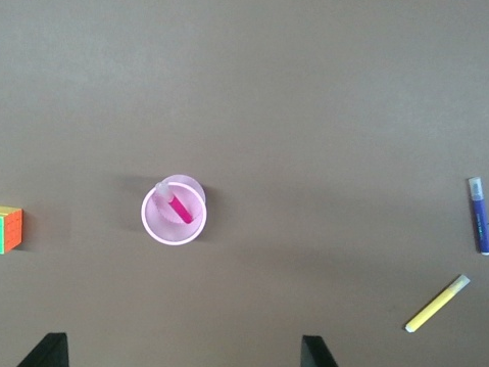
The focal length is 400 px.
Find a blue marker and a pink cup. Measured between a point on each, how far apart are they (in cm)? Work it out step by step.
Blue marker: at (476, 182), depth ≈ 61.7 cm
Pink cup: at (162, 223), depth ≈ 59.9 cm
Gap in the image plane ≈ 49.4 cm
Depth gap = 61.7 − 59.9 = 1.8 cm
Distance = √(gap in the image plane² + depth gap²) = √(49.4² + 1.8²) = 49.4 cm
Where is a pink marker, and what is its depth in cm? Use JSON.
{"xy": [162, 189], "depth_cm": 60.4}
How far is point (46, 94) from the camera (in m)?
0.609
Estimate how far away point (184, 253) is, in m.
0.660
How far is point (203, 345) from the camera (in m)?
0.695
